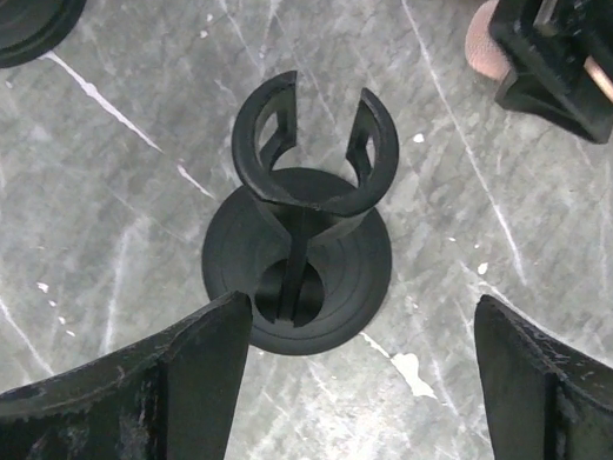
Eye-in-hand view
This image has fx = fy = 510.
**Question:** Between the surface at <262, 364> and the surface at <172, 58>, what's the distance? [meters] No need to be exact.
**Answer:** In the real scene, the surface at <262, 364> and the surface at <172, 58> are separated by 0.19 meters, point to point.

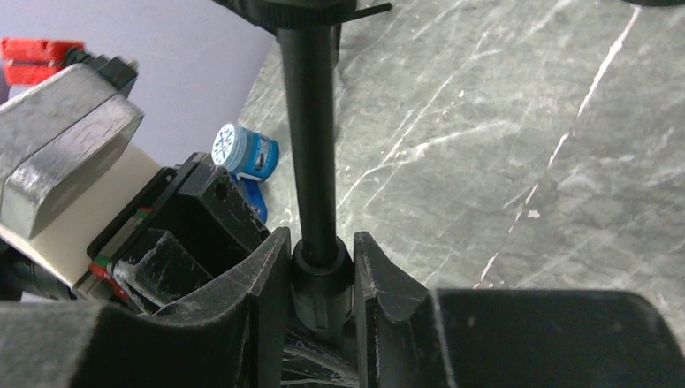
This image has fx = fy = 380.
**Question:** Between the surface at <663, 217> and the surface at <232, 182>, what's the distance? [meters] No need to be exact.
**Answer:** In the real scene, the surface at <663, 217> and the surface at <232, 182> are separated by 0.24 meters, point to point.

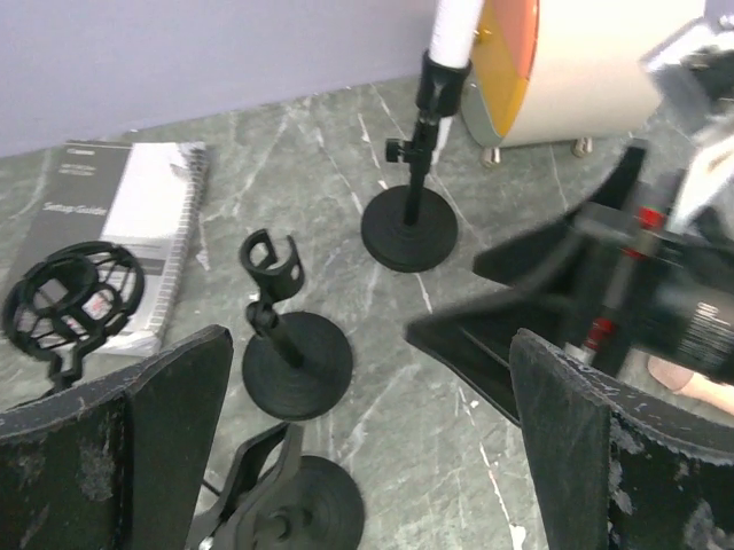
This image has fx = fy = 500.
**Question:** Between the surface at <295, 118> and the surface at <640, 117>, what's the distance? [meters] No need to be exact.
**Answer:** In the real scene, the surface at <295, 118> and the surface at <640, 117> are separated by 0.41 meters, point to point.

